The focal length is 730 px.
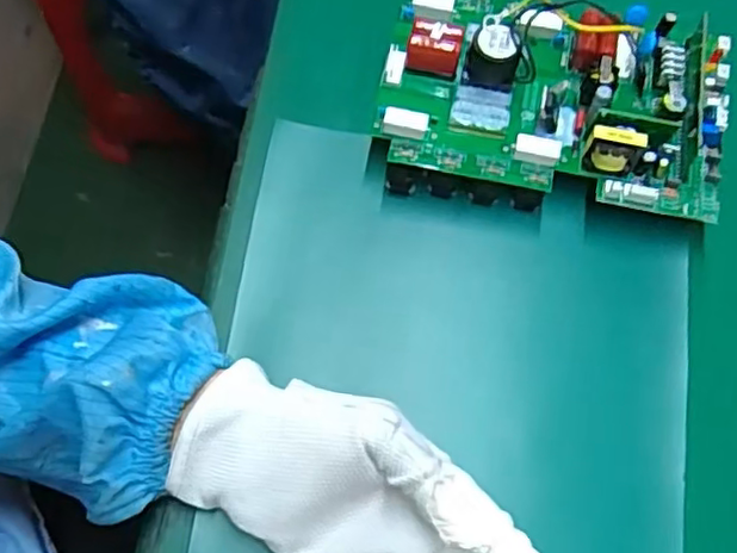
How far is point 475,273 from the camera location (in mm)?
385

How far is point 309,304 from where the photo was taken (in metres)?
0.380

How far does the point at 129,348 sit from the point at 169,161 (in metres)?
0.970

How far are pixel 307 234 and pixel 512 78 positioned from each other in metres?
0.133

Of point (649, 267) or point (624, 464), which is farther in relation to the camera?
point (649, 267)

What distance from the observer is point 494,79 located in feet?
1.234

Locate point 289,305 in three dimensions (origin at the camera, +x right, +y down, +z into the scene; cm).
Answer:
(-4.1, 1.6, 37.9)

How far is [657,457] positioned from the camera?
13.64 inches

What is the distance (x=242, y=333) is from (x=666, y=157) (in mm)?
228

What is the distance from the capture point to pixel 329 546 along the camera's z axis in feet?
0.977

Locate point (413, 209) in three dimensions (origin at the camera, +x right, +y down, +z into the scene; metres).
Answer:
(0.024, -0.036, 0.395)

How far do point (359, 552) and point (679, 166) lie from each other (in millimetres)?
241

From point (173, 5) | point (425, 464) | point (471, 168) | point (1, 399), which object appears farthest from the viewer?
point (173, 5)

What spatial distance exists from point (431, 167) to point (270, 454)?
16.5 centimetres

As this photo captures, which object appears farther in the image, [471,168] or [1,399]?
[471,168]

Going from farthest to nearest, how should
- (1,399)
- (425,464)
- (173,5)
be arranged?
1. (173,5)
2. (1,399)
3. (425,464)

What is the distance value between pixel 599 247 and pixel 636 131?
0.064m

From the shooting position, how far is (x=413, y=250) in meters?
0.389

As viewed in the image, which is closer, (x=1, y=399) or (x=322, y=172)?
(x=1, y=399)

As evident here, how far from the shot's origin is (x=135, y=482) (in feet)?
1.019

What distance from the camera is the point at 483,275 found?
0.385 meters

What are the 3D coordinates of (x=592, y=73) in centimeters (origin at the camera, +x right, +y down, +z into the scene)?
(11.6, -10.5, 38.2)

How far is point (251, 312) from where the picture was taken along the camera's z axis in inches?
14.69
